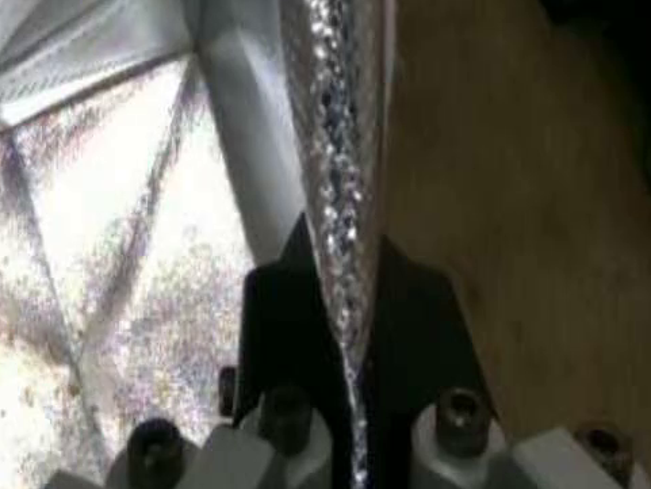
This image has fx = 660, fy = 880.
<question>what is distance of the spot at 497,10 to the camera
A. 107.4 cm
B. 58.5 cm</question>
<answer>A.</answer>
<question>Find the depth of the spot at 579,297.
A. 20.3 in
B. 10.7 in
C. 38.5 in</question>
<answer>C.</answer>
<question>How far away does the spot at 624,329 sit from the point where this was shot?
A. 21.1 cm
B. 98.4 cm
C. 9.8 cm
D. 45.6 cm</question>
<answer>B.</answer>
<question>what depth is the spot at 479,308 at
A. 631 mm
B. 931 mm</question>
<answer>B.</answer>
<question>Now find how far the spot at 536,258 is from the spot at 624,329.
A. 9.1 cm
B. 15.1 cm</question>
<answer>B.</answer>
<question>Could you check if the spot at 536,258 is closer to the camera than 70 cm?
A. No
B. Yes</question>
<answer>A.</answer>
